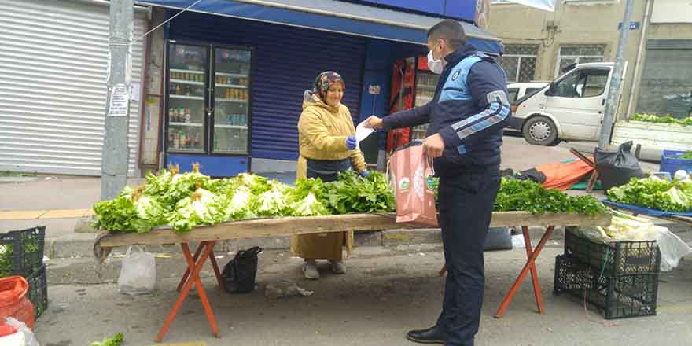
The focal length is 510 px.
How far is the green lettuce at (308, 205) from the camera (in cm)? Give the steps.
Edge pixels: (292, 212), (328, 210)
Actual size ≈ 26.1 cm
Apparent size = √((328 - 292)² + (212 - 210)²) = 36 px
Distance = focal length · actual size / apparent size = 510 · 26.1 / 36 = 369.8 cm
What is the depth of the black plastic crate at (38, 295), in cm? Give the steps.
Edge pixels: (35, 270), (40, 316)
Actual size ≈ 34.5 cm
Apparent size = √((40 - 35)² + (316 - 270)²) = 46 px
Distance = focal length · actual size / apparent size = 510 · 34.5 / 46 = 382.5 cm
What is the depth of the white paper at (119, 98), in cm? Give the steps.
Edge pixels: (120, 84), (117, 116)
Actual size ≈ 32.6 cm
Apparent size = √((120 - 117)² + (116 - 84)²) = 32 px
Distance = focal length · actual size / apparent size = 510 · 32.6 / 32 = 519.6 cm
